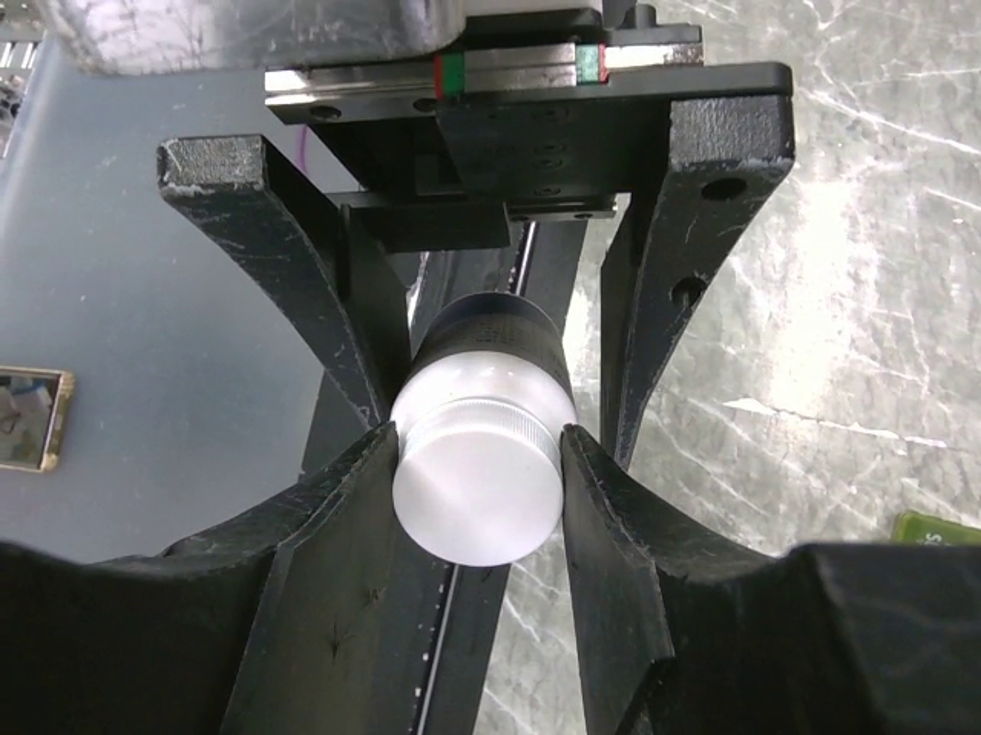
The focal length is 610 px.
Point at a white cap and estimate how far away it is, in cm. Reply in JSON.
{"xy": [479, 475], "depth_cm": 13.3}
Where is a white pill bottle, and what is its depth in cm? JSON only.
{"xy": [482, 412], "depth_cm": 13.4}
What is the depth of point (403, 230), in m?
0.169
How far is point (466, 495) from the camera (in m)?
0.135
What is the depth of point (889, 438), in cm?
31.9
